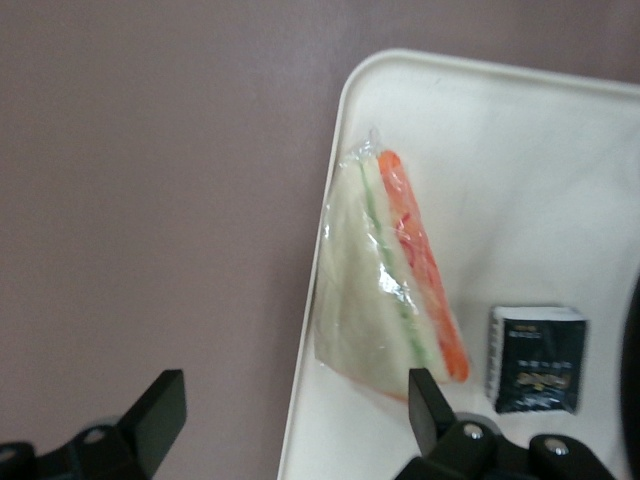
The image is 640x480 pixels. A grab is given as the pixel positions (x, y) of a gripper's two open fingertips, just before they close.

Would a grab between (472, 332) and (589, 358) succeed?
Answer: Yes

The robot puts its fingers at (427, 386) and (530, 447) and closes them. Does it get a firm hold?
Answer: No

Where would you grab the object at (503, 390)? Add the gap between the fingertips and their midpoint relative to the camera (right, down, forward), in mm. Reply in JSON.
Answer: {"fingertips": [[472, 353], [587, 358]], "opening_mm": 76, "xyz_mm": [142, 80, 265]}

